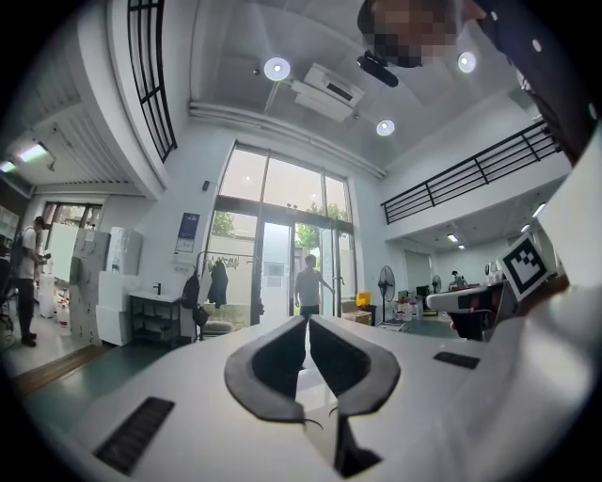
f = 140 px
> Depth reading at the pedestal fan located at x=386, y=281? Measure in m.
2.62
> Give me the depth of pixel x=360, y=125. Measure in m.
3.29
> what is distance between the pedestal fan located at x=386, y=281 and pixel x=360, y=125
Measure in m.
4.31
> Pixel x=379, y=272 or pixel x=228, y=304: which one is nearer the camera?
pixel x=228, y=304
